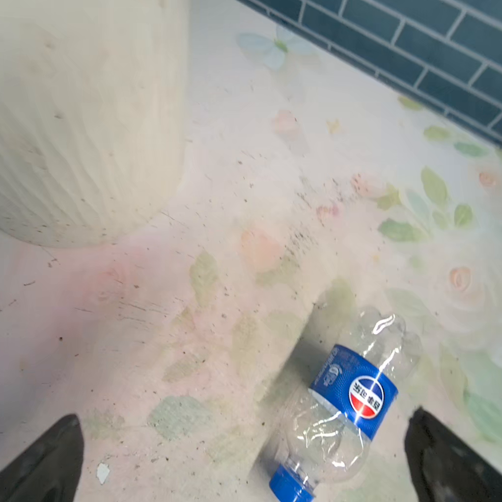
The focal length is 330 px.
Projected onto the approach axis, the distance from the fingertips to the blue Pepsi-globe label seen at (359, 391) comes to 4.1 inches.
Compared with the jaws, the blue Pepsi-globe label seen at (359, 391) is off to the right.
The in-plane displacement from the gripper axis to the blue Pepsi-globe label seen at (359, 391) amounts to 3.3 inches right and 4.8 inches down.
